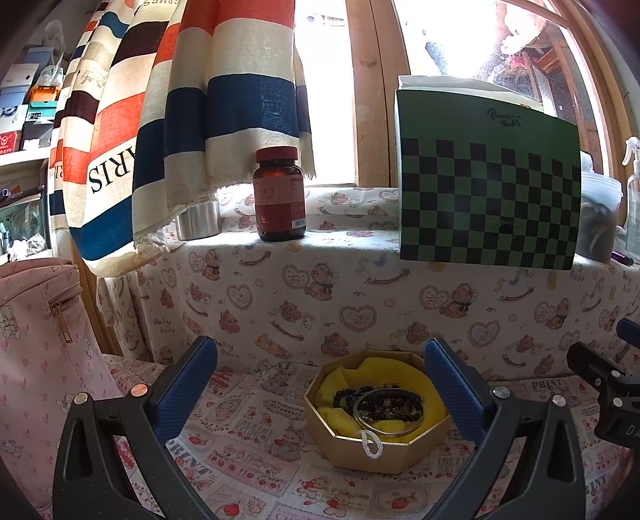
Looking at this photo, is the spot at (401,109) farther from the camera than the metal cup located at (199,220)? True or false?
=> False.
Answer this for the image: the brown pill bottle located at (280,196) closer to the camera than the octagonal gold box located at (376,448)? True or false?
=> False.
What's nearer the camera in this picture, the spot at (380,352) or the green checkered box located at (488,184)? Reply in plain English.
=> Between the green checkered box located at (488,184) and the spot at (380,352), the nearer to the camera turns out to be the green checkered box located at (488,184).
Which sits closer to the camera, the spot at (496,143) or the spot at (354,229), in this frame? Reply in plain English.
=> Of the spot at (354,229) and the spot at (496,143), the one nearer the lens is the spot at (496,143).
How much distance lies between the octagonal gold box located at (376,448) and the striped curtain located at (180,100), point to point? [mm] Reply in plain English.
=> The segment joining the octagonal gold box located at (376,448) and the striped curtain located at (180,100) has a length of 311 millimeters.
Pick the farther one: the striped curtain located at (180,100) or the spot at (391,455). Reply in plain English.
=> Of the striped curtain located at (180,100) and the spot at (391,455), the one with the larger depth is the striped curtain located at (180,100).
